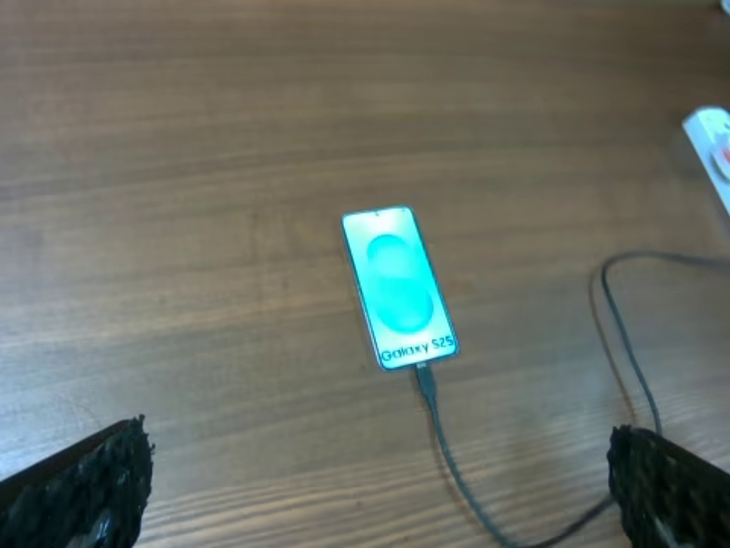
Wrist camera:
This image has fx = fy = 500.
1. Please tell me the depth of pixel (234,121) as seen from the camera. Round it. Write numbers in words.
Forty-eight centimetres.
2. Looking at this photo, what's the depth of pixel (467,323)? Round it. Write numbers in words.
Forty-four centimetres.
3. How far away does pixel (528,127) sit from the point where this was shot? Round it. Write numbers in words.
Fifty-five centimetres.
